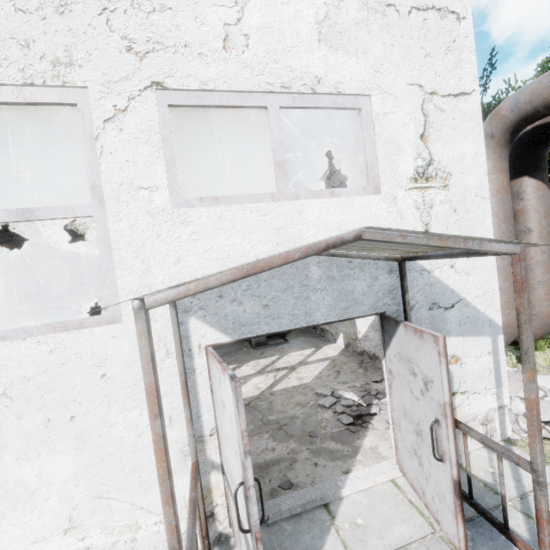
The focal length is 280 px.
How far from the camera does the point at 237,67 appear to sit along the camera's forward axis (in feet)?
10.6

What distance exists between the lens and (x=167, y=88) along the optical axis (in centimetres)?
305

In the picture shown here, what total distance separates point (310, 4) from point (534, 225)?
5.27m

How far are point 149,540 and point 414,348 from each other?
3.59m

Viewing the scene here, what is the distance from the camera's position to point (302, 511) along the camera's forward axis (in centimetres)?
346

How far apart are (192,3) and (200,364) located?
4105mm

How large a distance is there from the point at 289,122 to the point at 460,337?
6744 millimetres

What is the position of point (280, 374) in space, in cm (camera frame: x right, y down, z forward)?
(15, 274, 760)

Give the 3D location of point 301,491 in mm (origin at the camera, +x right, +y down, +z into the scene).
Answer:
(346, 2865, 3631)

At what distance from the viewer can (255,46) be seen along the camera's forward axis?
3.29 metres

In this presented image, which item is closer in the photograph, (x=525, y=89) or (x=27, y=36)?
(x=27, y=36)

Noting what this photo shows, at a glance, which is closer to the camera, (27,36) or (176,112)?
(27,36)

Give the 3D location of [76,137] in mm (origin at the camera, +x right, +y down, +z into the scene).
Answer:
(-5087, -3542, 7062)

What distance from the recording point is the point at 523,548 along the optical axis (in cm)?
256

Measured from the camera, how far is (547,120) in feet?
15.3

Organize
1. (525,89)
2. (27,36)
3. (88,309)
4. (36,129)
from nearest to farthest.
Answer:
(27,36) < (525,89) < (36,129) < (88,309)

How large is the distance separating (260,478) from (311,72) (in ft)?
18.1

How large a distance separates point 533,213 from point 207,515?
7.05 m

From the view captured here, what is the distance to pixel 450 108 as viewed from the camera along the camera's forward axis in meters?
3.98

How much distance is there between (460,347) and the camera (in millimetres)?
4039

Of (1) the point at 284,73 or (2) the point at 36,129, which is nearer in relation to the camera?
(1) the point at 284,73

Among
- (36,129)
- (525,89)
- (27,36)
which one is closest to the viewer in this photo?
(27,36)

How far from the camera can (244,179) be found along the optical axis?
39.6 ft
